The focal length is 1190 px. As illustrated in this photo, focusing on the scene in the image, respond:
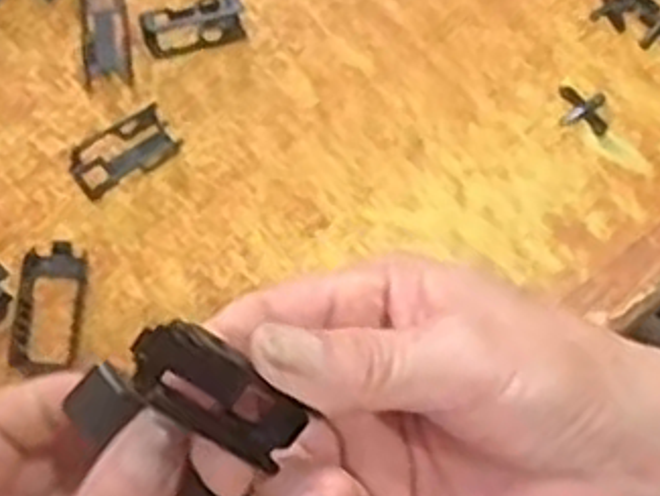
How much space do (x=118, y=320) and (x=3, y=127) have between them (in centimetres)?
9.1

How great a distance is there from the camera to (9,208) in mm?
432

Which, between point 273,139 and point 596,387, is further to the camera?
point 273,139

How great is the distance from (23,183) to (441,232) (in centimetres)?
15.5

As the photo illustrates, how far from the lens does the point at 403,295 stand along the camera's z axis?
13.30 inches

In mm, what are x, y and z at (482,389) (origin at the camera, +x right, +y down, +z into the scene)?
(40, 37, 315)

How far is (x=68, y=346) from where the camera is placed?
0.411m

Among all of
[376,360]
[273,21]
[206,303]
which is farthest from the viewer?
[273,21]

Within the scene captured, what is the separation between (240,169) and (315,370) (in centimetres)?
15.6

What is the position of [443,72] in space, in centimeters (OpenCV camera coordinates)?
(4.3, -6.7, 45.8)

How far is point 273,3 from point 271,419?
210 mm

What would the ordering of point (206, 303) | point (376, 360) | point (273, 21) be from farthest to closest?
point (273, 21), point (206, 303), point (376, 360)

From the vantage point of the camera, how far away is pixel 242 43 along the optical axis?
465 millimetres

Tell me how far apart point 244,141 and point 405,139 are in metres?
0.060

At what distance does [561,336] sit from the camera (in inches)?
12.71

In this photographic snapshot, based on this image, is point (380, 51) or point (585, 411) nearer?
point (585, 411)

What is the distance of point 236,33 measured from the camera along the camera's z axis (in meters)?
0.465

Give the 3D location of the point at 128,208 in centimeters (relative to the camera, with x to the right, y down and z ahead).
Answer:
(-7.4, -1.4, 43.5)

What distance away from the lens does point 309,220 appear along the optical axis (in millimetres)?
434

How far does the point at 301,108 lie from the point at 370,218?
2.05 inches

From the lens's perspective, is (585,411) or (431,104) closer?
(585,411)

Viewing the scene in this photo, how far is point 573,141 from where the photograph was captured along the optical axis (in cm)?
44.9

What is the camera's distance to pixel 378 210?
0.435 metres
